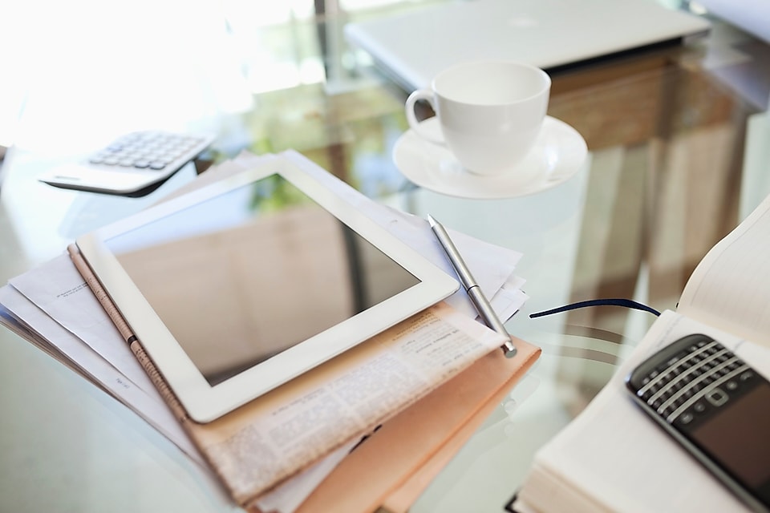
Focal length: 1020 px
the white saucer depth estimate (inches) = 32.5
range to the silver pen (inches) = 27.6
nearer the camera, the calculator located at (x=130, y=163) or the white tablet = white tablet
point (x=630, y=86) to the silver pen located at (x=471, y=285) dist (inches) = 14.6
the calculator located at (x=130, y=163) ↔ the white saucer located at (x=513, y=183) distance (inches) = 13.3
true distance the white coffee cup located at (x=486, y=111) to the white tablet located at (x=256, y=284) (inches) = 8.8
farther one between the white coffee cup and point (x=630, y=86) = point (x=630, y=86)
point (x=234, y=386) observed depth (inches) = 24.5
